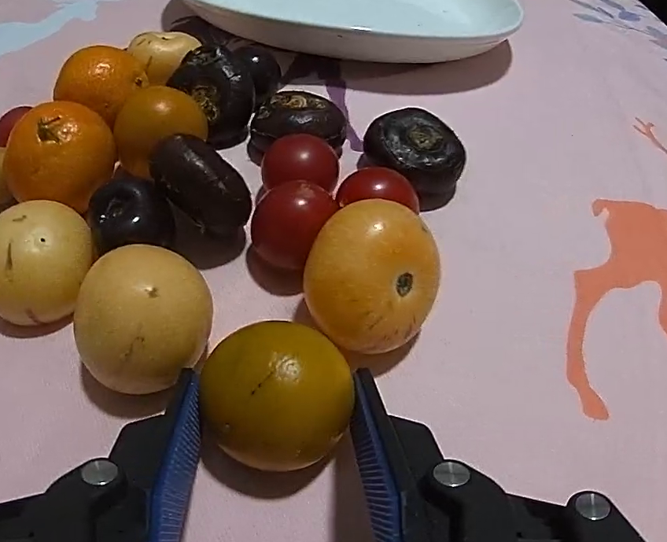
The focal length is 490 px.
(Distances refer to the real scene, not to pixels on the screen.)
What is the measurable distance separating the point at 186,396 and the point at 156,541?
44 millimetres

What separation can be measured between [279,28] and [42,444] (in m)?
0.219

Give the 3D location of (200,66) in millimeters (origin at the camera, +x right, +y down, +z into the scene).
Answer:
(-58, -92, 198)

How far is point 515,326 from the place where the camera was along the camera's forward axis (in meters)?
0.163

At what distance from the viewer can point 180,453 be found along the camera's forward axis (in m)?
0.088

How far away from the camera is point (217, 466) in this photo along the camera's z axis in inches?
4.76

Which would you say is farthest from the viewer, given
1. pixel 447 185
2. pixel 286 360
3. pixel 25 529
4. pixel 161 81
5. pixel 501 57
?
pixel 501 57

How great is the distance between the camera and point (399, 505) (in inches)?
2.83

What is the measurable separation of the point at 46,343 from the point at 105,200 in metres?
0.051

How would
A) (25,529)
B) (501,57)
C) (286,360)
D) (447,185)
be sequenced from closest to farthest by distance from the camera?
(25,529) < (286,360) < (447,185) < (501,57)

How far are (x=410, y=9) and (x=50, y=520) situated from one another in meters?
0.383

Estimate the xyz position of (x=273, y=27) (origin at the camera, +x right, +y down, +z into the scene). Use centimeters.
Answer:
(-2.9, -12.8, 23.2)

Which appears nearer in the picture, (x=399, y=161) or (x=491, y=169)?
(x=399, y=161)

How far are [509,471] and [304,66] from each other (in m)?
0.233

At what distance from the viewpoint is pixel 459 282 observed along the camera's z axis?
173 mm

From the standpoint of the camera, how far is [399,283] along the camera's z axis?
0.442 feet

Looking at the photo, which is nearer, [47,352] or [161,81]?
[47,352]

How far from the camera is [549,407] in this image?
14.3cm

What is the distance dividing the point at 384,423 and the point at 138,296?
0.214ft

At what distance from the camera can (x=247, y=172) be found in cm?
19.9

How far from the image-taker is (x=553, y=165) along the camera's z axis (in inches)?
9.01

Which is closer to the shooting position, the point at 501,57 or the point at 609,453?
the point at 609,453

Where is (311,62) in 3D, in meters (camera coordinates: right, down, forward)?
(-0.011, -0.122, 0.267)
